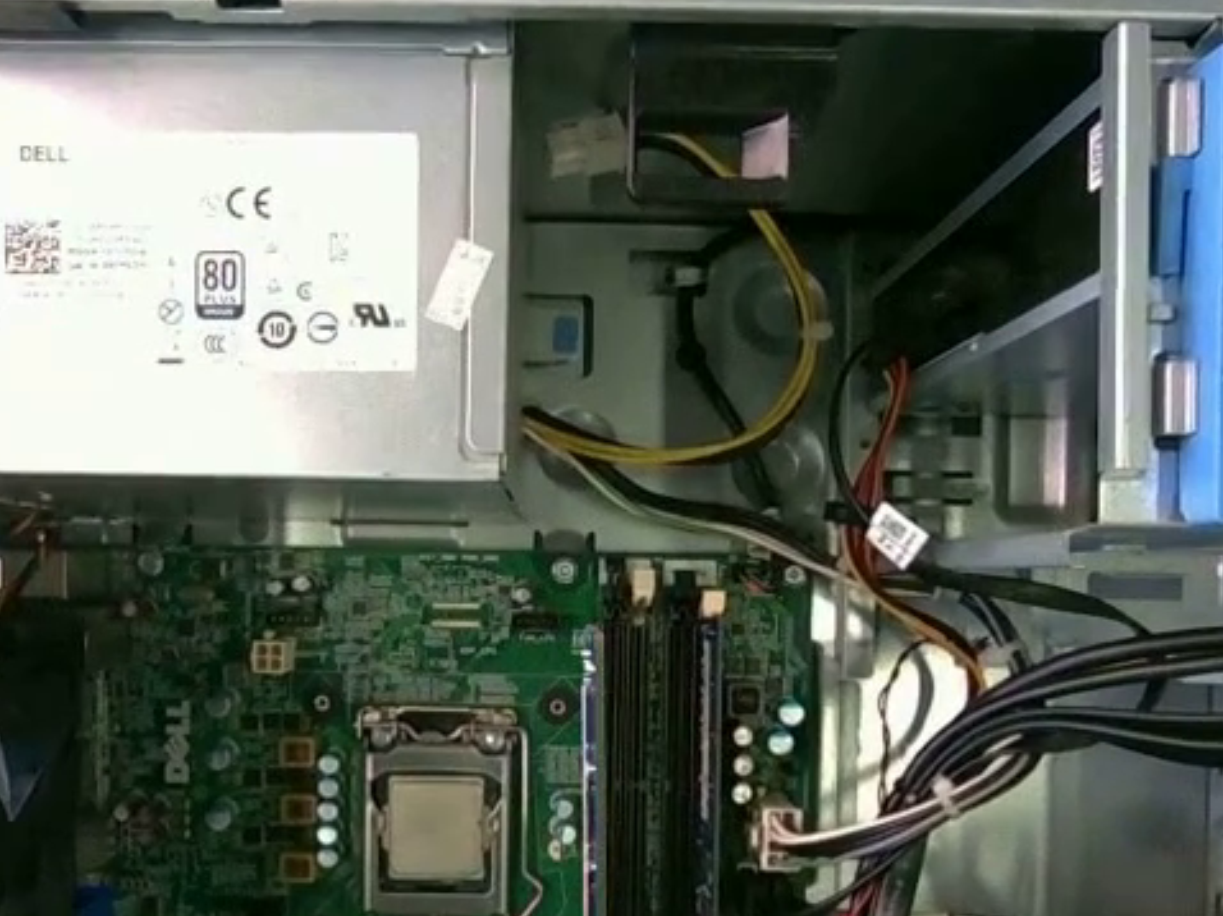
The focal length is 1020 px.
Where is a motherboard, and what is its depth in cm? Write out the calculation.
Position in the image: (379, 768)
Edge pixels: (94, 806), (741, 814)
Size in the image = √((741 − 94)² + (814 − 806)²) = 647 px
True size ≈ 20.4 cm
Depth = focal length × true size / size in the image = 1020 × 20.4 / 647 = 32.2 cm
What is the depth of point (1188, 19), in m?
0.171
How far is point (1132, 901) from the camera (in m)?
0.336
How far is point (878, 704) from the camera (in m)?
0.329
